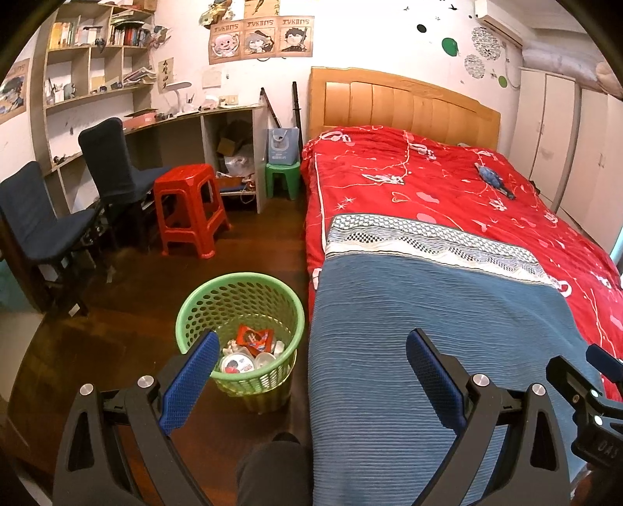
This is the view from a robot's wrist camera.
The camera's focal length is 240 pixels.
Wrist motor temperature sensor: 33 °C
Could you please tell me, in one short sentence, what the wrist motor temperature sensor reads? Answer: The wrist motor temperature sensor reads 33 °C.
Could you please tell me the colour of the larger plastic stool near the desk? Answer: Bright red
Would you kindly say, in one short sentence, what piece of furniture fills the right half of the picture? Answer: It is a bed with a wooden headboard.
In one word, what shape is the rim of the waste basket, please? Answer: Round
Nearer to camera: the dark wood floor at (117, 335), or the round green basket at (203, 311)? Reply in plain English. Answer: Of the dark wood floor at (117, 335) and the round green basket at (203, 311), the shallower in depth is the round green basket.
